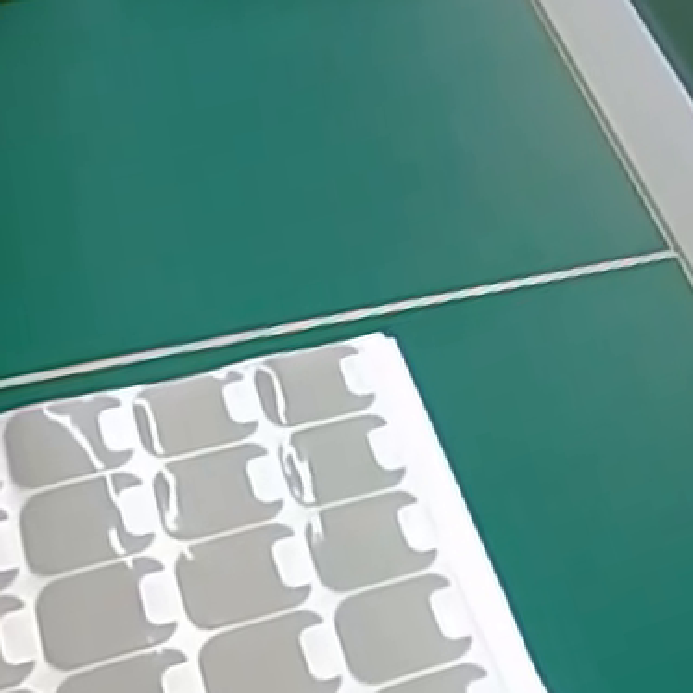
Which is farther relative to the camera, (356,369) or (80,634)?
(356,369)

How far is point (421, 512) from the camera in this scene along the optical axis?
0.36 m

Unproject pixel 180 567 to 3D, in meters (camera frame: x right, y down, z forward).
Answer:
(-0.045, 0.060, 0.345)

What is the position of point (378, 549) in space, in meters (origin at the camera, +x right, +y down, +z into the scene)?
(0.009, 0.057, 0.352)

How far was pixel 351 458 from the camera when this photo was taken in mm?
367

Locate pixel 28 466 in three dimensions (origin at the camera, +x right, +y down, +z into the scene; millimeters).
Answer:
(-90, 33, 355)

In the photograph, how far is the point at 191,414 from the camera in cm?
37.1

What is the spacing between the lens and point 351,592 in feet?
1.13

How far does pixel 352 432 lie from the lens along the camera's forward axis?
37.2 cm

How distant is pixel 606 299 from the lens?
418 millimetres

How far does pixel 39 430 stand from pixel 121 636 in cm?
6.6

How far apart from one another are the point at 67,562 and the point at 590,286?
19.2cm

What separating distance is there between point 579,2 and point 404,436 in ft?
0.79

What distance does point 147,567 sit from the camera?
13.48 inches

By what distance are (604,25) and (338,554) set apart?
0.908ft

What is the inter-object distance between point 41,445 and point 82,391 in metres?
0.02

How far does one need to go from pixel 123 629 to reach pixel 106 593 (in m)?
0.01

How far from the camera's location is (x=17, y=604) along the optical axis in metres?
0.33

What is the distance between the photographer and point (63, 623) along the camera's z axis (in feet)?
1.09
